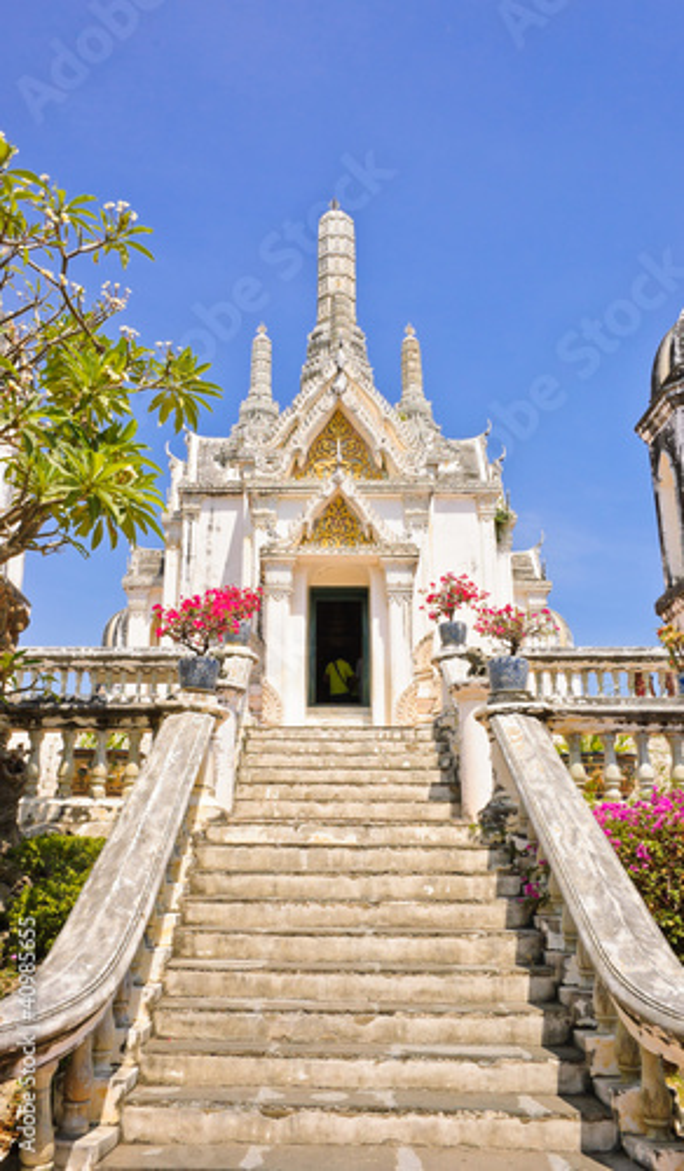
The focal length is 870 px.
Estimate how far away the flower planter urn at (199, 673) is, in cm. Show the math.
Edges: (178, 672), (219, 672)
True span ≈ 33.5 cm
Apparent span = 219 − 178 = 41 px
Depth = focal length × true span ÷ apparent span = 870 × 33.5 ÷ 41 = 710.9 cm
